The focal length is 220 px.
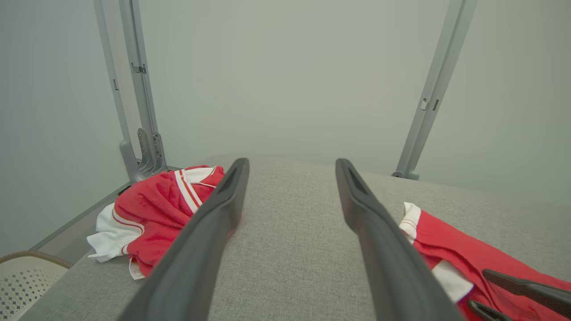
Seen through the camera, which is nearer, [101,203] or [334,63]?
[334,63]

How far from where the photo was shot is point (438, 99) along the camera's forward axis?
2.171ft

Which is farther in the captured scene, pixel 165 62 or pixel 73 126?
pixel 165 62

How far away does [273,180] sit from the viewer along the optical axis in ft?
1.398

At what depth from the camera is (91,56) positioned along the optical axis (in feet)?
1.982

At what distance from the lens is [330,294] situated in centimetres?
23.7

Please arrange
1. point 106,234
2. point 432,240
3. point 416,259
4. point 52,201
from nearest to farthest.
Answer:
point 416,259 → point 432,240 → point 106,234 → point 52,201

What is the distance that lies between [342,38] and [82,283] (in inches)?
29.32

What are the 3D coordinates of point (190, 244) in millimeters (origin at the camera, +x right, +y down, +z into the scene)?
(-28, 27, 64)

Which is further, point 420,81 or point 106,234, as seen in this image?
point 420,81

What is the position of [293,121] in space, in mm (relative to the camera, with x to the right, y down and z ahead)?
(29, -115, 769)

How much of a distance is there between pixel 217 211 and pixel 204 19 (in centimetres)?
79.2

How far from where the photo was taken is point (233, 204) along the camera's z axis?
0.267 feet

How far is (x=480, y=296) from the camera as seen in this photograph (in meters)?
0.186

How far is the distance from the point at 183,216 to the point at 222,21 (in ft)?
2.116

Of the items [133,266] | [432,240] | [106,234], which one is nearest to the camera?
[432,240]

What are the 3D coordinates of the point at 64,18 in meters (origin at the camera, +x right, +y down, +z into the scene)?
(-0.557, -0.343, 0.514)

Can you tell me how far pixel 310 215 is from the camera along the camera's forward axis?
1.114 ft

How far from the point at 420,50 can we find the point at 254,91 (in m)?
0.517

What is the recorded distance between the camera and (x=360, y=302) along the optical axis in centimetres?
23.0

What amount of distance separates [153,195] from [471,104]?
847mm

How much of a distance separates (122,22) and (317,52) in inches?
25.34

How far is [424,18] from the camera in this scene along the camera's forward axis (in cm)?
57.6
